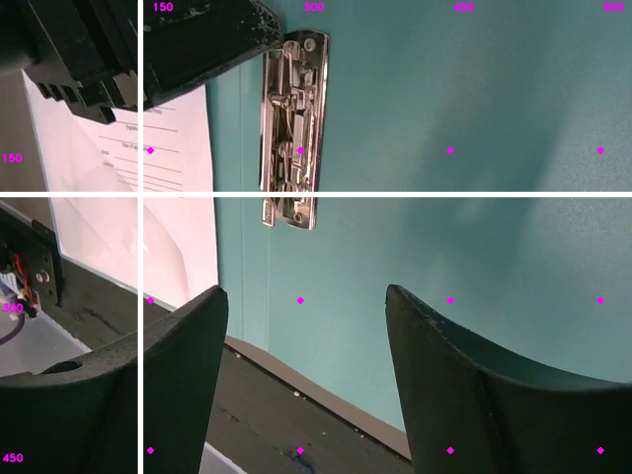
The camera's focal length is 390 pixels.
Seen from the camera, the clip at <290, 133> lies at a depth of 21 centimeters.
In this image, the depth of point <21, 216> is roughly 41 centimeters.
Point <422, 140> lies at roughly 18 centimeters from the camera.
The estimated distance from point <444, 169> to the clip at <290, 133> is 8 centimeters.
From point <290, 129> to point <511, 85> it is 11 centimeters.
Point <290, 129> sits 21 centimeters from the camera.
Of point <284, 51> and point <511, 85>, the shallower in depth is point <511, 85>.
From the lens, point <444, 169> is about 18 centimeters away.
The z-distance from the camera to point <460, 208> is 18 centimeters.
